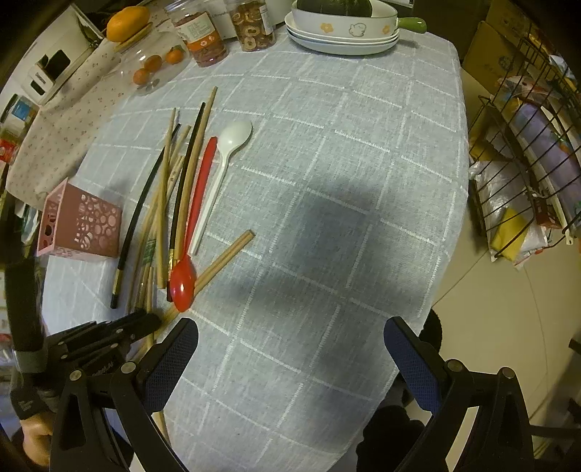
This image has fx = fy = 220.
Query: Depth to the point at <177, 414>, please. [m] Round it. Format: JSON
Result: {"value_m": 0.18}
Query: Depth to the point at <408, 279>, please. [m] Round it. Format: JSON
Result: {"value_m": 0.17}
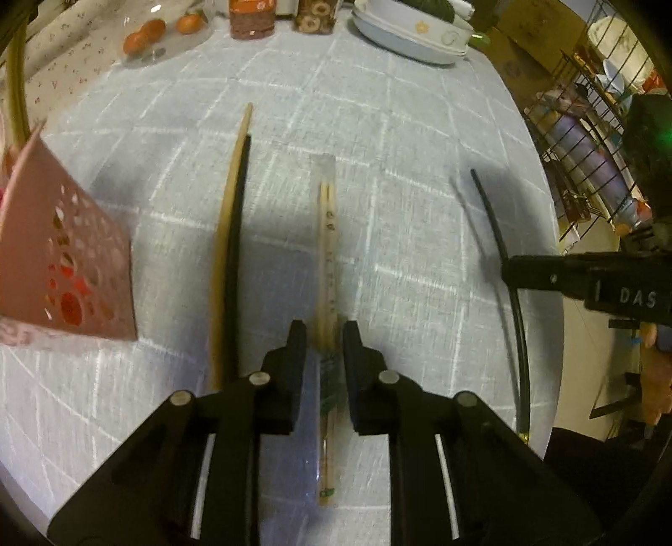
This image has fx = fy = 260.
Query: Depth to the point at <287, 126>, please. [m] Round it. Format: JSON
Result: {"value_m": 0.17}
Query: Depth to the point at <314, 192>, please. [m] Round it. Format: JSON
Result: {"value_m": 0.15}
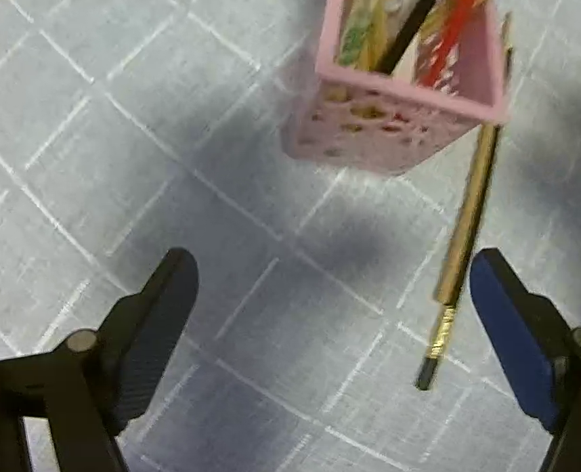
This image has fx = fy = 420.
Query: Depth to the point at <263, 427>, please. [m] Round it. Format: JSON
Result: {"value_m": 0.21}
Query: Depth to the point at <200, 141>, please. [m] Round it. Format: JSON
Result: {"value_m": 0.22}
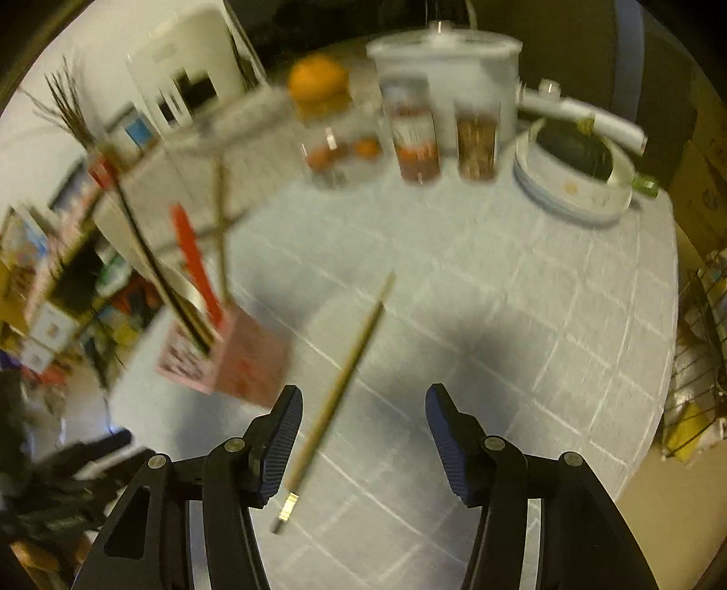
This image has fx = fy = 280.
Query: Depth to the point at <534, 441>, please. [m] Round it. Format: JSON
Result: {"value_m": 0.18}
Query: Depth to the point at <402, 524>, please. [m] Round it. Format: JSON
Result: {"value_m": 0.18}
